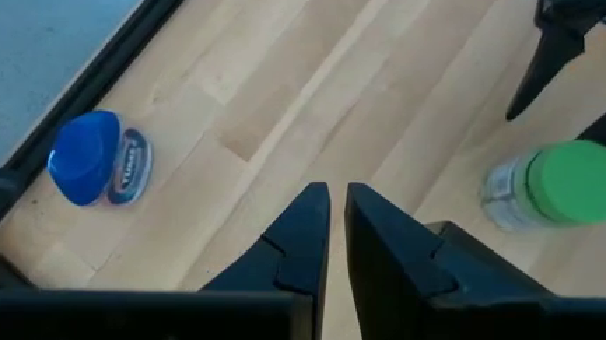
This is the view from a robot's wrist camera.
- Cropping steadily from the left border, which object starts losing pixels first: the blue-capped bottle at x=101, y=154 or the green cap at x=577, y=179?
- The blue-capped bottle
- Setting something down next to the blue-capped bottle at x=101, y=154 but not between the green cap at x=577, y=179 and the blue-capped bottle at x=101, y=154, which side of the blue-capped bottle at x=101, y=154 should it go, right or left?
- Left
